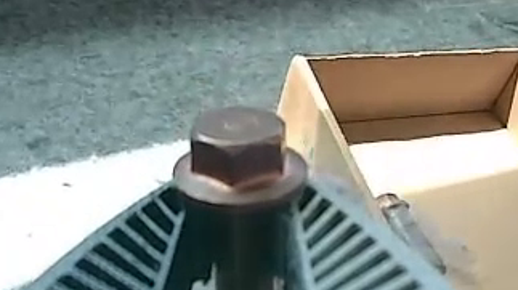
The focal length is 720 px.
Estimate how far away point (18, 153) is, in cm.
34.6
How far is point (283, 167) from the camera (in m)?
0.11
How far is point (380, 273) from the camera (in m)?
0.09
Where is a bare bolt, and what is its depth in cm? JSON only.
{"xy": [236, 141], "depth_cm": 10.4}
